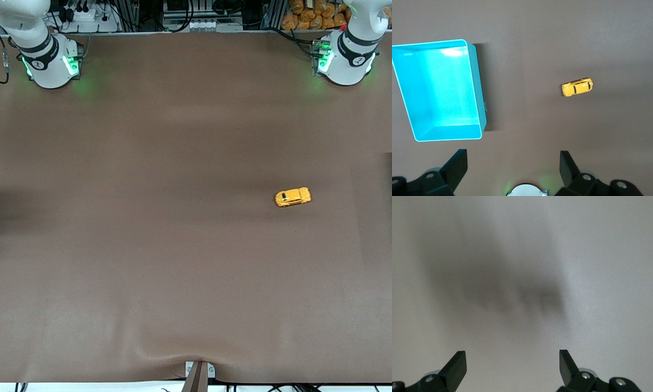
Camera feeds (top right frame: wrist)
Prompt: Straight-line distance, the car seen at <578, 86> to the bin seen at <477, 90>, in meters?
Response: 0.343 meters or so.

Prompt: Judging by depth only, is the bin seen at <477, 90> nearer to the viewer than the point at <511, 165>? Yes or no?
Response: Yes

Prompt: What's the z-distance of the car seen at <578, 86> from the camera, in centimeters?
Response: Around 54.0 centimeters.

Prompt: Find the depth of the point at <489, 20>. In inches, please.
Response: About 20.8 inches.

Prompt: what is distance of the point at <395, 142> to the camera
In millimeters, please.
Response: The point at <395, 142> sits about 671 millimeters away.

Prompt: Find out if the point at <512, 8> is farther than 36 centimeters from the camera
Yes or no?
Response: Yes

